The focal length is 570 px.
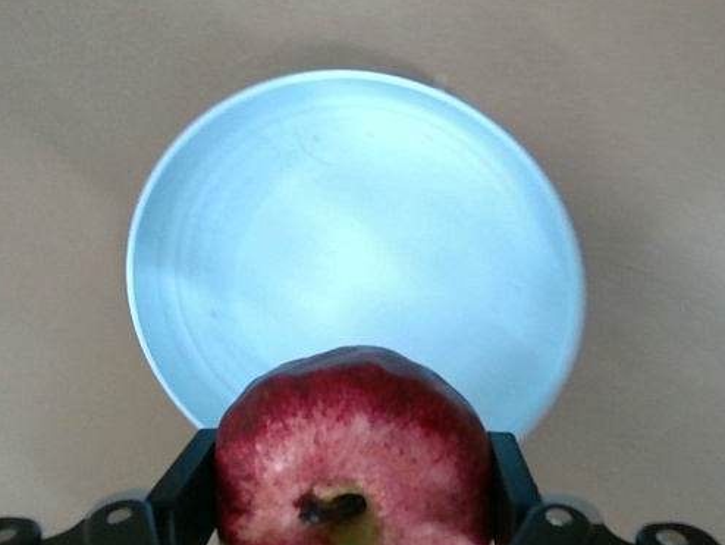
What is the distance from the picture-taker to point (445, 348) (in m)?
0.268

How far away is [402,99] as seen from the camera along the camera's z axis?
223 mm

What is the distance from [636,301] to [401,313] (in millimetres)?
109

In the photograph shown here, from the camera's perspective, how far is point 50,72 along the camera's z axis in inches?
9.90

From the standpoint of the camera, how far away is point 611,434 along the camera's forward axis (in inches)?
11.18

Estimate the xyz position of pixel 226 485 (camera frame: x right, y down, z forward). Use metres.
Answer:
(-0.032, 0.051, 0.138)

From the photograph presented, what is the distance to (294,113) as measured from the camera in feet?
0.757

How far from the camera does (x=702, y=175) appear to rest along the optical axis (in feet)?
0.770

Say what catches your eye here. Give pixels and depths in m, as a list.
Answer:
- blue plate (341,238): 0.256 m
- apple (352,472): 0.133 m

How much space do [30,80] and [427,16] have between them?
0.176 meters

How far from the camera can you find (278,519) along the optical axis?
13.3cm

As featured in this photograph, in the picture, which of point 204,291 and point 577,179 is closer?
point 577,179

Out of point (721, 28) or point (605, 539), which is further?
point (721, 28)

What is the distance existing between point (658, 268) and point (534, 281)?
5.9 cm

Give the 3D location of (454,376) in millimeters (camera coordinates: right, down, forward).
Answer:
(44, 50, 272)

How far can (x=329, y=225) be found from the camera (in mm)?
255

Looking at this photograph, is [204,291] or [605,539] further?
[204,291]

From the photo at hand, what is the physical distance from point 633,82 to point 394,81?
9.9 cm
